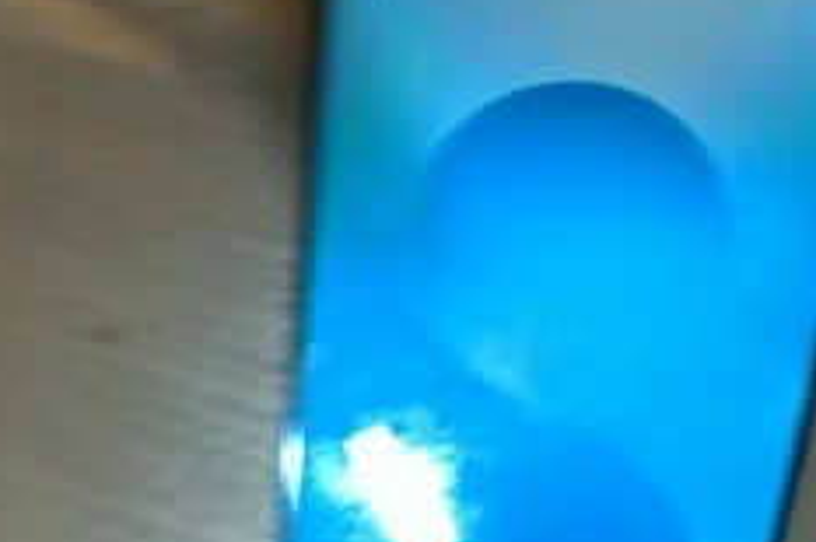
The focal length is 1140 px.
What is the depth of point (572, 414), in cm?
16.4
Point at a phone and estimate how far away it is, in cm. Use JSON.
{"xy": [611, 22], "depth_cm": 14.5}
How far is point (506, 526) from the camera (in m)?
0.171
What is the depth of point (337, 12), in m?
0.148
